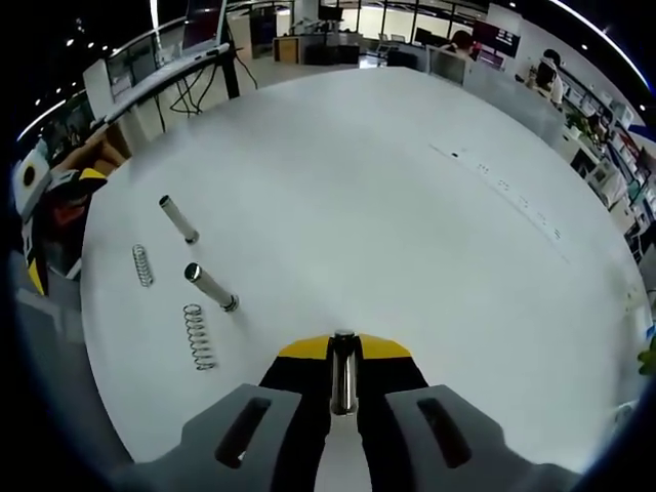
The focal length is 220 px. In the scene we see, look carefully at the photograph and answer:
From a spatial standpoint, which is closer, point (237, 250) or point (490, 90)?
point (237, 250)

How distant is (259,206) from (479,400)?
0.908 ft

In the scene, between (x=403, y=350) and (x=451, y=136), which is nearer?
(x=403, y=350)

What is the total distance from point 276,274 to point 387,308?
9.4 cm

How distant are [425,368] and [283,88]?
0.611 m

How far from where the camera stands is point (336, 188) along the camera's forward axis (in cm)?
23.1

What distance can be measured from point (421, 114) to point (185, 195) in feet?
1.486

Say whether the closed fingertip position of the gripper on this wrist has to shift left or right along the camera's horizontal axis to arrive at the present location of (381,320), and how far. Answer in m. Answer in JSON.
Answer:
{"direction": "right", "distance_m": 0.030}

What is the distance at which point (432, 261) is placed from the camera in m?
0.184

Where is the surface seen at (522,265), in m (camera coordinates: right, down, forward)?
(0.214, 0.028, 0.182)

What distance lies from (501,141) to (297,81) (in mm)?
556

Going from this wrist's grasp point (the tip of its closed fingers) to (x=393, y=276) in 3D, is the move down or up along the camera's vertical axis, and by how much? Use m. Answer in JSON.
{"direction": "up", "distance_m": 0.033}

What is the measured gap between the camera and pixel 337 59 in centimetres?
345.7

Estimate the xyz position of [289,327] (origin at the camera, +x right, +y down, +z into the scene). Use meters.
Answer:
(-0.035, 0.064, 0.150)

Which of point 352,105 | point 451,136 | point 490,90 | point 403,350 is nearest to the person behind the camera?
point 403,350

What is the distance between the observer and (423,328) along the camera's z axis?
5.93 inches

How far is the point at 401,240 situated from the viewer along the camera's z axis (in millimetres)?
196

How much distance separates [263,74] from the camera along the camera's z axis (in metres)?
2.979

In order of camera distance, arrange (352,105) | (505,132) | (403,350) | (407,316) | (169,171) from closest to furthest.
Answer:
(403,350), (407,316), (169,171), (352,105), (505,132)

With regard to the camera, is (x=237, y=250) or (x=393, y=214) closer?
(x=237, y=250)

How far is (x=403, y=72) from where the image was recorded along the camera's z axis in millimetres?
648

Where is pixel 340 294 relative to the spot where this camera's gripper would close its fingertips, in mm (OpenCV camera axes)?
(-1, -20, 41)

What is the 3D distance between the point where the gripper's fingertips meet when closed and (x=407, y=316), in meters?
0.060

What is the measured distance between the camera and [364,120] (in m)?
0.332

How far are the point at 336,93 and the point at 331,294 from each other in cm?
45.4

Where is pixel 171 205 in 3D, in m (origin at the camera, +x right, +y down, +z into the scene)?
(-0.140, -0.030, 0.144)

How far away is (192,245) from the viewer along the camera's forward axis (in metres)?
0.185
